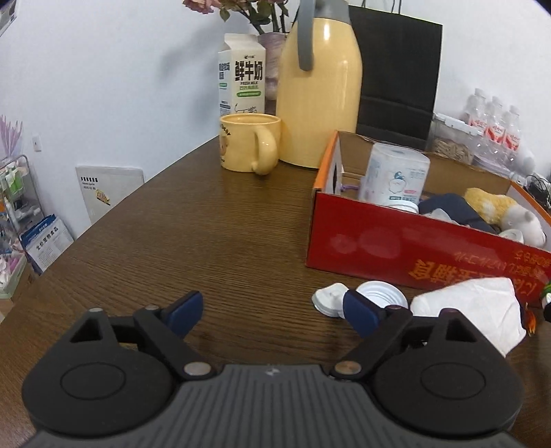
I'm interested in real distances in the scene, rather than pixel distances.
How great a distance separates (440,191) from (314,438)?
422 millimetres

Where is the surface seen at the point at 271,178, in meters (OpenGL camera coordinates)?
(-0.002, 0.074, -0.365)

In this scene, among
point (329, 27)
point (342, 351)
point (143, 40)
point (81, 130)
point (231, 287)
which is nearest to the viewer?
point (342, 351)

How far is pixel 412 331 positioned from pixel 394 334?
13mm

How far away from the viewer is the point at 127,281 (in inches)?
7.45

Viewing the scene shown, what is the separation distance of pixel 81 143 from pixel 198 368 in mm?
1136

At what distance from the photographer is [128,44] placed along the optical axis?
1.818 ft

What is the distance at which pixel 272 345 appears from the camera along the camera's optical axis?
0.15m

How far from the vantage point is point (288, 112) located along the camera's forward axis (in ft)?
1.22

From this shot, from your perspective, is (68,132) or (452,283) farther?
(68,132)

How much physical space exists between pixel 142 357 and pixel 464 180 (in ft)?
1.47

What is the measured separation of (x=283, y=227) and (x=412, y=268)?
13.4 centimetres

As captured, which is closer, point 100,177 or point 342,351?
point 342,351

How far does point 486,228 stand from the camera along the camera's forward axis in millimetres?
204

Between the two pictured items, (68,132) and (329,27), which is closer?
(329,27)

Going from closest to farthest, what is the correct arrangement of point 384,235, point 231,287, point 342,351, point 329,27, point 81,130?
point 342,351 < point 384,235 < point 231,287 < point 329,27 < point 81,130

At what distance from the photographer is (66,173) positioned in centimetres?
90.7

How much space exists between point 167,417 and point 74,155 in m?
1.21

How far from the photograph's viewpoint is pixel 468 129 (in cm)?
38.0

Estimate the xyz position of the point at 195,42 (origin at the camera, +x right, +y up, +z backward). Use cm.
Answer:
(-21.2, 50.7, -53.6)

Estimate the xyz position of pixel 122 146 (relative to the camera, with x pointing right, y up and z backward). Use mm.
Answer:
(-534, 296, -764)

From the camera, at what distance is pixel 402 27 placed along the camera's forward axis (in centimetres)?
34.0

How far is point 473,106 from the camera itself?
17.36 inches
